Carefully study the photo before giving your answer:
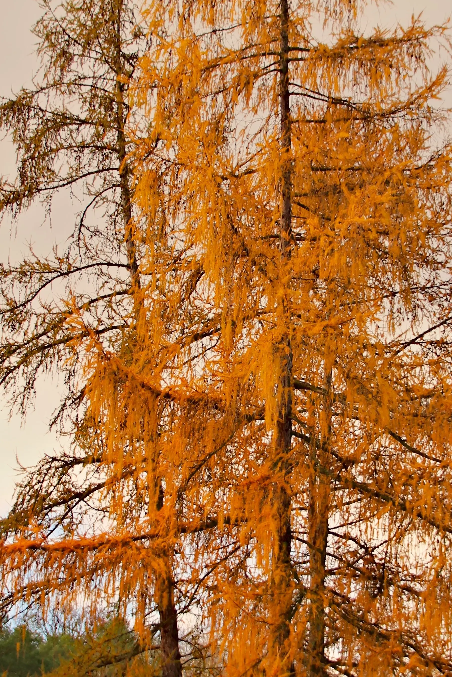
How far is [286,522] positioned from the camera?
918cm

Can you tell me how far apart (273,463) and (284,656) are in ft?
5.73

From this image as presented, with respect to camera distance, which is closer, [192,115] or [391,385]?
[391,385]

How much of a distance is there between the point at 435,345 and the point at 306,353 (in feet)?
6.16

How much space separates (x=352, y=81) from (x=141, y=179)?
2.50 metres

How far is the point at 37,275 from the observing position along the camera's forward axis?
12211 millimetres

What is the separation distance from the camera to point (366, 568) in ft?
30.1

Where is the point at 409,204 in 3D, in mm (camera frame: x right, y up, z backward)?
(1801, 1311, -9449)

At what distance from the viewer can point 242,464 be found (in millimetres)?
9528

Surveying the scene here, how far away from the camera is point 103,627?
1017 cm

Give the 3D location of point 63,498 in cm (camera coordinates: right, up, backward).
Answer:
(-187, -184, -1116)

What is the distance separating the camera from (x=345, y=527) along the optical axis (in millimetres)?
9203

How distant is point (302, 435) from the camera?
950 cm

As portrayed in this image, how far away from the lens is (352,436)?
9029 mm

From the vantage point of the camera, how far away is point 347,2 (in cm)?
1066

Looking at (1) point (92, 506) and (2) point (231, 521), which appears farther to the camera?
(1) point (92, 506)

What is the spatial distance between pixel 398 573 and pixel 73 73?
7.91 m

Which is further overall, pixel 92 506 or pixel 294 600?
pixel 92 506

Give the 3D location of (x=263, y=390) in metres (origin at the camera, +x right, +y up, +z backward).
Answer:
(0.33, -0.46, -8.57)

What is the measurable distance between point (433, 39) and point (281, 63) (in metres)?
1.62

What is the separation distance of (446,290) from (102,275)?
4.52 meters
